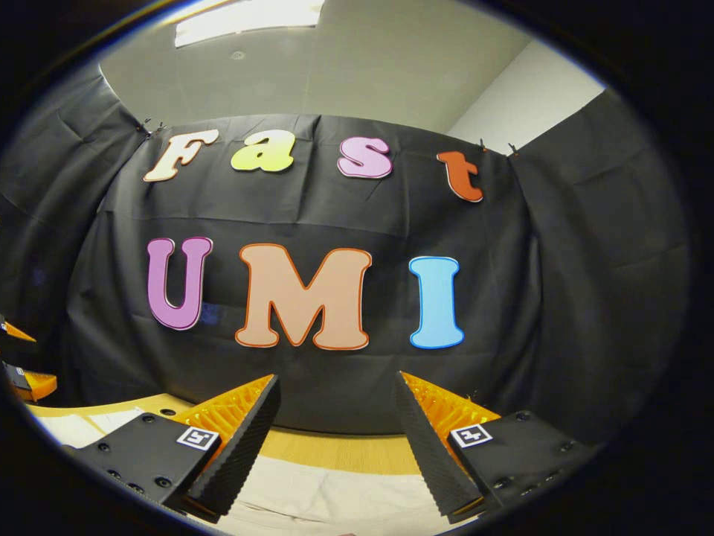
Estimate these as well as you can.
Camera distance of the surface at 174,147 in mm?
584 mm
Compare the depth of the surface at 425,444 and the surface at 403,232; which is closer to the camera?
the surface at 425,444
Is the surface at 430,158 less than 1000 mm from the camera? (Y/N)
Y
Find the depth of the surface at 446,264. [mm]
649 mm
